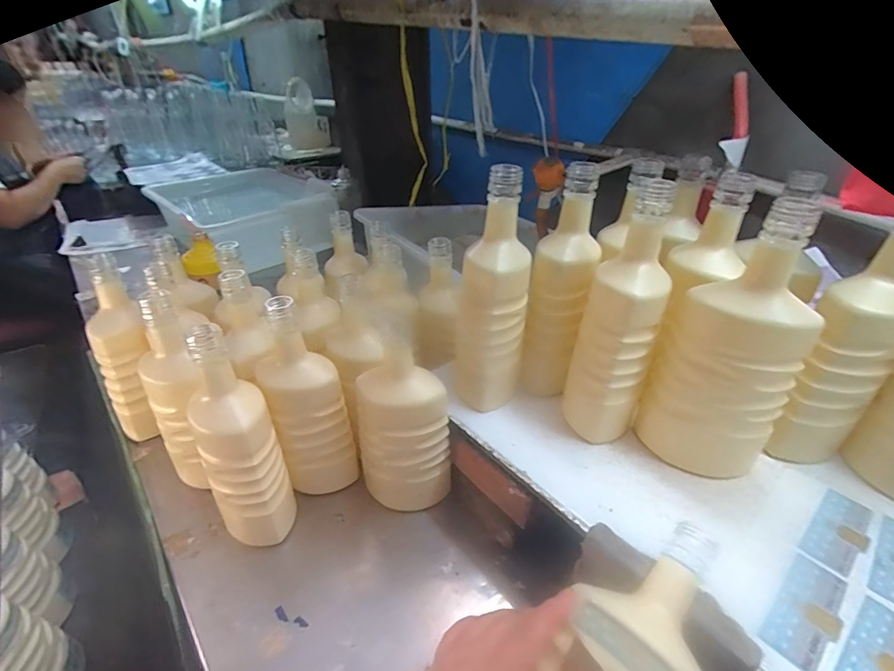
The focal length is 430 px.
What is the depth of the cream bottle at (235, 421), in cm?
44.5
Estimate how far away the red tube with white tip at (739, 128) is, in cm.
67.3
